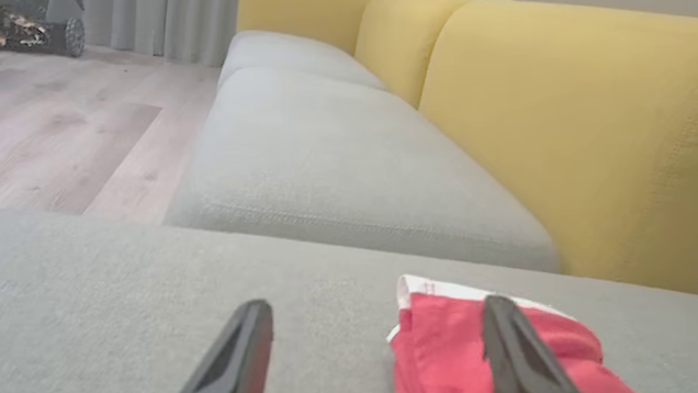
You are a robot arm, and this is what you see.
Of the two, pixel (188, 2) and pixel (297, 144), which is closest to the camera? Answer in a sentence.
When pixel (188, 2) and pixel (297, 144) are compared by distance to the camera, the closer is pixel (297, 144).
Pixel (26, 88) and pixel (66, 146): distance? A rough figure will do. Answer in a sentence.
Taking depth into account, pixel (26, 88) and pixel (66, 146) are 76 centimetres apart.
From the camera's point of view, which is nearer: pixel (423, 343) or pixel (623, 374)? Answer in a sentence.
When pixel (423, 343) and pixel (623, 374) are compared by distance to the camera, the closer is pixel (423, 343).
